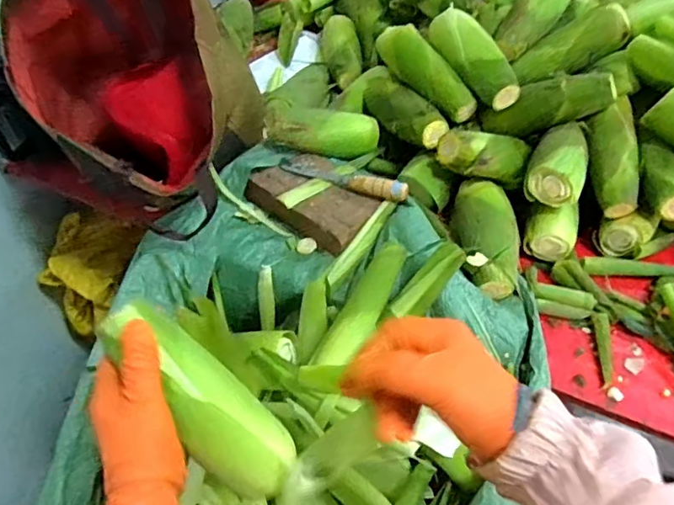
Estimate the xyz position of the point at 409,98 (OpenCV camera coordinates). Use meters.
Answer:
(0.114, -0.241, 0.818)

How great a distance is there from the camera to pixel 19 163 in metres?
0.884

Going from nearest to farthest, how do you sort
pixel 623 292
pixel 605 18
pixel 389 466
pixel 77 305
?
pixel 389 466 → pixel 623 292 → pixel 605 18 → pixel 77 305

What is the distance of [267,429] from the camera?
17.23 inches

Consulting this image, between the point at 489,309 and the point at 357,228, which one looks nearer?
the point at 489,309

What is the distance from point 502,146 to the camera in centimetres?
75.2

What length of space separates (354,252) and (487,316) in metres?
0.197

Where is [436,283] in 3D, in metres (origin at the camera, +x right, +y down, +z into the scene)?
(0.122, 0.038, 0.641)

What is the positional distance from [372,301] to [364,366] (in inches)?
12.62

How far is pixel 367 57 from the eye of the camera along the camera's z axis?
3.357ft

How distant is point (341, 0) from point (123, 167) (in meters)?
0.667

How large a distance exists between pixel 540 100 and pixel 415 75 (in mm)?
192

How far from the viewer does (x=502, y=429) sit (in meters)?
0.317

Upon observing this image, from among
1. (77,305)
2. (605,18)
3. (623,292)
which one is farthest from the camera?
(77,305)

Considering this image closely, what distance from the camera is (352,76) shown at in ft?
3.193

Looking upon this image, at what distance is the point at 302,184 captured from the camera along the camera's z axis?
2.546 feet

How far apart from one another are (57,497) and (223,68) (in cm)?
55.0

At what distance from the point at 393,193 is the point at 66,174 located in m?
0.532

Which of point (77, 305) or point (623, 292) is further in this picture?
point (77, 305)

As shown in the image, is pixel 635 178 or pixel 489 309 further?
pixel 635 178

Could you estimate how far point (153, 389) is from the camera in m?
0.390

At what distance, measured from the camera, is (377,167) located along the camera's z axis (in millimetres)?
865

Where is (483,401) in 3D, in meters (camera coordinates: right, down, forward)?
(0.090, 0.092, 0.320)
